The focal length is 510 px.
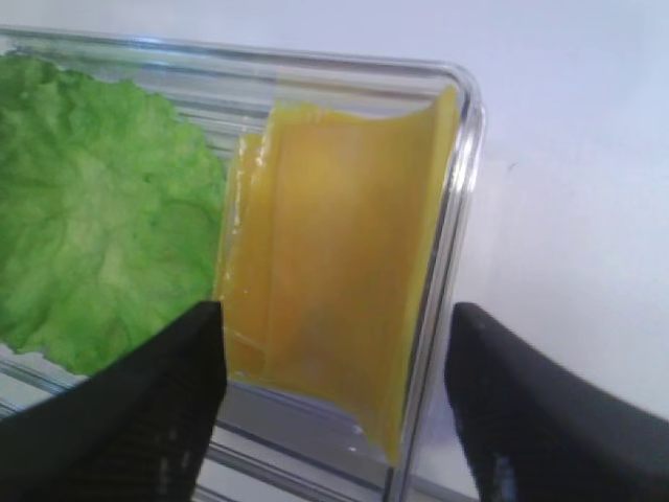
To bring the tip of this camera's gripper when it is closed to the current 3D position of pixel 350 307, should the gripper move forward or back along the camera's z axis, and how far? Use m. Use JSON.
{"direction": "forward", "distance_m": 0.031}

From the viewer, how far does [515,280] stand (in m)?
0.18

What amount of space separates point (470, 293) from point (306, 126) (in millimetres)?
86

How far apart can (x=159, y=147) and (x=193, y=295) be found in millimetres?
59

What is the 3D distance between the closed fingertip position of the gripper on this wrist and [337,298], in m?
0.04

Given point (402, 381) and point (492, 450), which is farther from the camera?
point (402, 381)

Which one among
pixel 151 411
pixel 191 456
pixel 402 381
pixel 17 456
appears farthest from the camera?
pixel 402 381

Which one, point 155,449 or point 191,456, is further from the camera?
point 191,456

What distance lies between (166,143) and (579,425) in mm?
176

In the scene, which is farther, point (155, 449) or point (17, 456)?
point (155, 449)

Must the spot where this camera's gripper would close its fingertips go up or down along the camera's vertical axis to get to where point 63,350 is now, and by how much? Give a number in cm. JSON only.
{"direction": "down", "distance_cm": 2.1}

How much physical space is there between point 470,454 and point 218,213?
0.13 m

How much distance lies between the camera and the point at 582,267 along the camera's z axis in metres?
0.18

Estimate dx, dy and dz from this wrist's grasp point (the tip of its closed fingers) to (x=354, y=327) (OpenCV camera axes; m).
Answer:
(0.006, 0.002, 0.030)

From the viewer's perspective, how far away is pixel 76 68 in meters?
0.21

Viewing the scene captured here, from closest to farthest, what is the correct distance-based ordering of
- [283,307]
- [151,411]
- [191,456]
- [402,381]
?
[151,411], [191,456], [402,381], [283,307]

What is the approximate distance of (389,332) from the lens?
138 millimetres

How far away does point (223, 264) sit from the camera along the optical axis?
0.618ft

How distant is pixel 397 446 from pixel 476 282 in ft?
0.24

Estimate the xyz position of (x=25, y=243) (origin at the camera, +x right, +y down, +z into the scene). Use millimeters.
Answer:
(-127, 3, 209)

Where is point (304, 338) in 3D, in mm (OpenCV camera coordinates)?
(-11, 34, 167)

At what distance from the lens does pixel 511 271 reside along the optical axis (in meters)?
0.19

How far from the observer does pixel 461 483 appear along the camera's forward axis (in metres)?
0.19

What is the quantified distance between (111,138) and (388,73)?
11.4 centimetres

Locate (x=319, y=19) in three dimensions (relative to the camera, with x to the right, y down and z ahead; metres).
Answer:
(-0.007, -0.089, 0.211)

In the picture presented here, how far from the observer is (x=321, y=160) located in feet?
0.56

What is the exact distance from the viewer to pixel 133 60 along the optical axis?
0.21m
